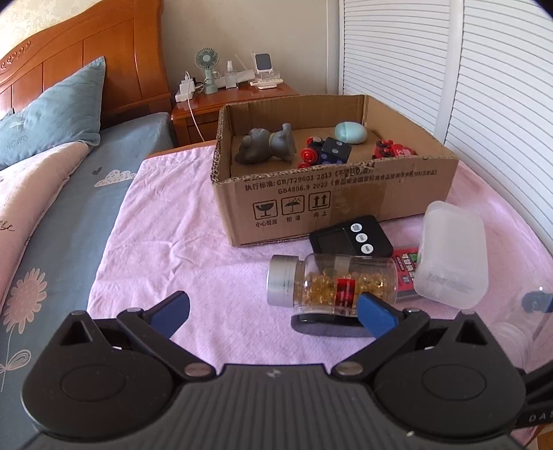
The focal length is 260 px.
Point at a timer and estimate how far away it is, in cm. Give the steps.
Pixel: (351, 237)
Edge pixels: (311, 232), (387, 237)
Span in pixels = √((387 − 311)² + (237 − 232)²) = 76 px
Actual span ≈ 7.2 cm
Depth = focal length × actual span ÷ span in pixels = 260 × 7.2 ÷ 76 = 24.6 cm
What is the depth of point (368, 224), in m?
0.23
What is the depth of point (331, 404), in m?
0.05
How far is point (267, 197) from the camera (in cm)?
21.1
